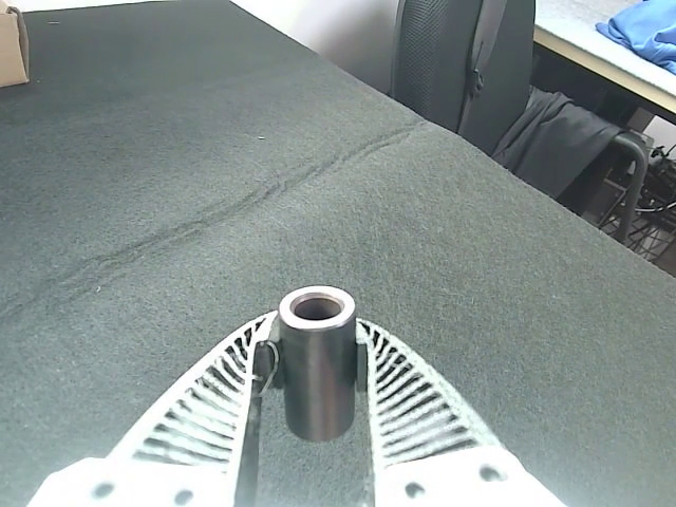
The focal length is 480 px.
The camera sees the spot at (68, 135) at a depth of 32.3cm.
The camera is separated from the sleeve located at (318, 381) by 11.9cm.
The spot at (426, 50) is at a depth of 65.2cm.
